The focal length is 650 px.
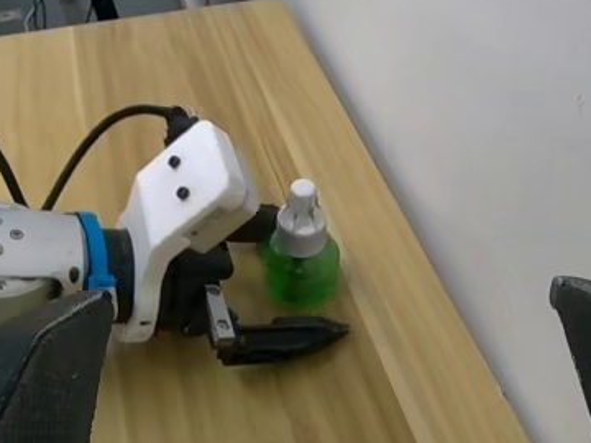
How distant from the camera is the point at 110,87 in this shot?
0.551 metres

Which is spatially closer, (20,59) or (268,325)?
(268,325)

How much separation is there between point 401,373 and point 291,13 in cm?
44.0

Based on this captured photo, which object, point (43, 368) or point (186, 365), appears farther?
point (186, 365)

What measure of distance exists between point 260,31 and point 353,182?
0.220m

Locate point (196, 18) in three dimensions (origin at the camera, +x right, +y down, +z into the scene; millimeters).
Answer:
(-97, -197, 629)

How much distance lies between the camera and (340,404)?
1.163ft

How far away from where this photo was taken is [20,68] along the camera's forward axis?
570mm

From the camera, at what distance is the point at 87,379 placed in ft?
0.298

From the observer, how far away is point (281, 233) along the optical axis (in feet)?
1.243

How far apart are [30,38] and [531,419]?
0.536 metres

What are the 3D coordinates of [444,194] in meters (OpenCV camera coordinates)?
(0.101, -0.018, 0.442)

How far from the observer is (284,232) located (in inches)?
14.86

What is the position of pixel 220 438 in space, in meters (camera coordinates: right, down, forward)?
(-0.040, 0.116, 0.340)

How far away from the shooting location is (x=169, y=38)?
605 millimetres

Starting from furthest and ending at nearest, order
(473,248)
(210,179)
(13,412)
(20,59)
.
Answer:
(20,59) > (473,248) > (210,179) > (13,412)

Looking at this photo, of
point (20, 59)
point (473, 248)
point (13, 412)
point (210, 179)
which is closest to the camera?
point (13, 412)

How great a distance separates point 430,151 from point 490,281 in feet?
0.329

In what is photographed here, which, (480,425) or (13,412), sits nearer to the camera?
(13,412)

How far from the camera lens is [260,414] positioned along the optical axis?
0.350 meters

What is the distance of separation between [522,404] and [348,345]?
0.107 meters

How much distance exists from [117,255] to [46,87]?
11.83 inches

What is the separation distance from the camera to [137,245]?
31.1 cm
